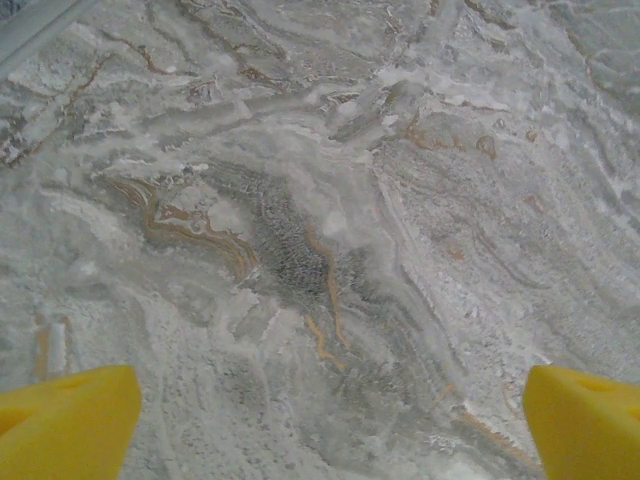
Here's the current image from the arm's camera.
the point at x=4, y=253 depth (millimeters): 167
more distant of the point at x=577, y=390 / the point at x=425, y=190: point at x=425, y=190
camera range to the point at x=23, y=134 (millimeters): 186
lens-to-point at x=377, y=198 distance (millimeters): 208
